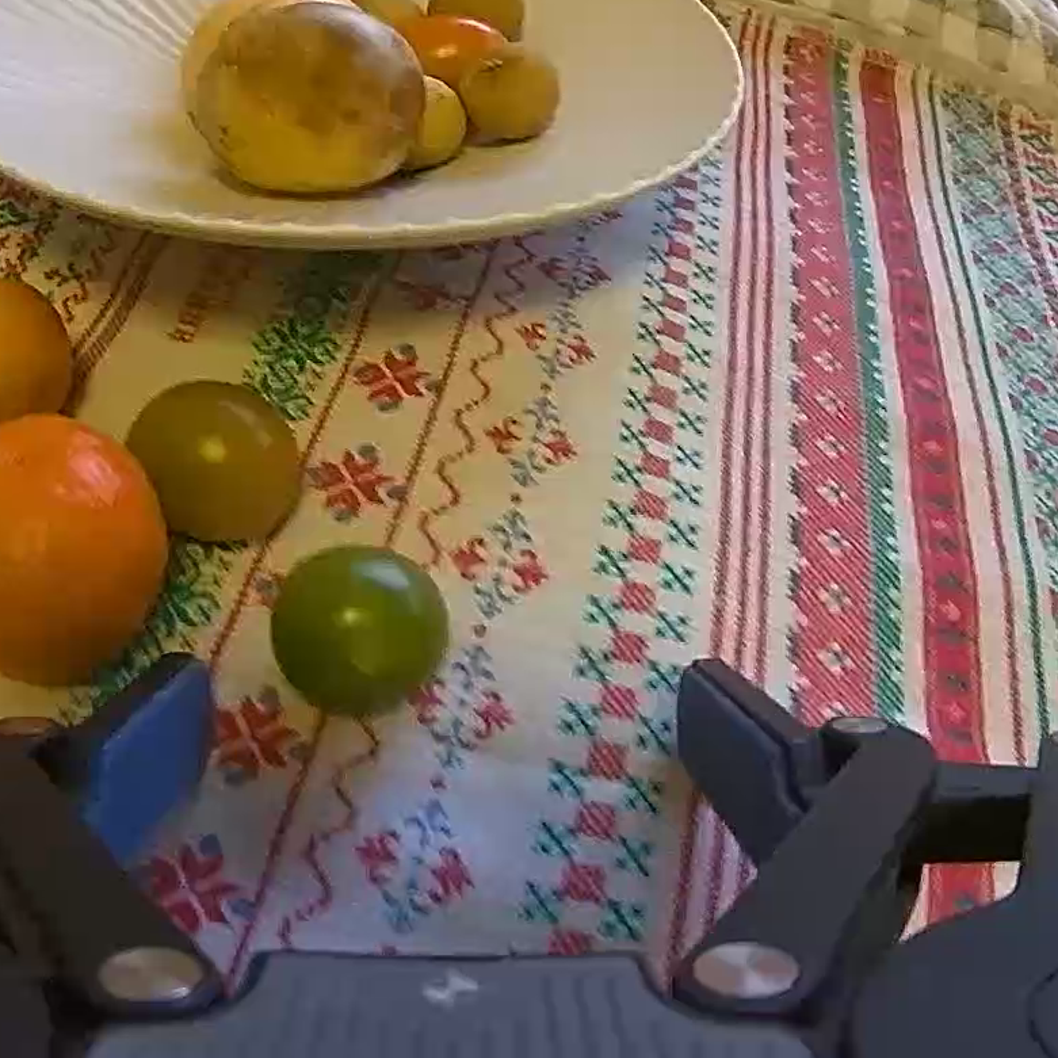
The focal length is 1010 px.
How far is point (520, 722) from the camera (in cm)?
16.4
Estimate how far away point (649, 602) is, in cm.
18.1
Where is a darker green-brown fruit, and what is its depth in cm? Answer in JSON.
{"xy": [217, 459], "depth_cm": 17.2}
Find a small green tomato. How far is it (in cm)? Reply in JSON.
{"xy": [359, 627], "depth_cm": 15.0}
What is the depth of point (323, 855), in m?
0.14
